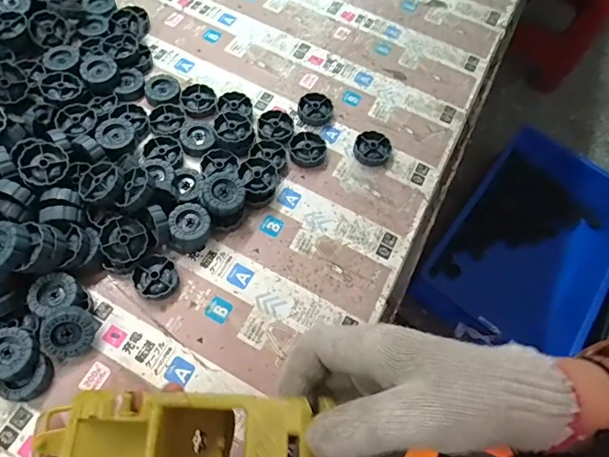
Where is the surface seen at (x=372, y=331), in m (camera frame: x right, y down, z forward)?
(0.042, 0.065, 0.268)

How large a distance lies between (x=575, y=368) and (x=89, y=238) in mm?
377

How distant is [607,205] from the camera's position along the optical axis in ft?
3.799

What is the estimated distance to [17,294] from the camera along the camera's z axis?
0.318 m

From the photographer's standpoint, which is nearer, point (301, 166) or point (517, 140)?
point (301, 166)

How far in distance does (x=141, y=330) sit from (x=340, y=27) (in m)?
0.431

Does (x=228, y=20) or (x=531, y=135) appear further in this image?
(x=531, y=135)

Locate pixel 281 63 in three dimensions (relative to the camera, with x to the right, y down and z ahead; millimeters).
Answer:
(-29, -198, 501)

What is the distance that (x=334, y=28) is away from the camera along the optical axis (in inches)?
21.06

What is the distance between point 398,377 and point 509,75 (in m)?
1.343

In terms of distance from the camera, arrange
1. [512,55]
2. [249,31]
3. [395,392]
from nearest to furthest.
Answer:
[395,392] → [249,31] → [512,55]

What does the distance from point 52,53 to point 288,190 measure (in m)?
0.297

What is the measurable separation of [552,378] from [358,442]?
4.78 inches

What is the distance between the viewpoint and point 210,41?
50.2cm

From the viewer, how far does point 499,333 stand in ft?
3.222

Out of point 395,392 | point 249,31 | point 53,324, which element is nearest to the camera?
point 395,392

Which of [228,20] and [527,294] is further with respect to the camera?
[527,294]

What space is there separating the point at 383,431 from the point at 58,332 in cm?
25.0

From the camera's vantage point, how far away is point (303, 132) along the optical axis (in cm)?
44.4

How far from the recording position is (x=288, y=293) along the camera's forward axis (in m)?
0.376

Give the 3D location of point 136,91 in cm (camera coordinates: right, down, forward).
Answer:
(-18.4, -15.0, 44.3)

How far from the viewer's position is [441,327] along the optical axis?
3.729ft

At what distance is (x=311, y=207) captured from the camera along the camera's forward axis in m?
0.419
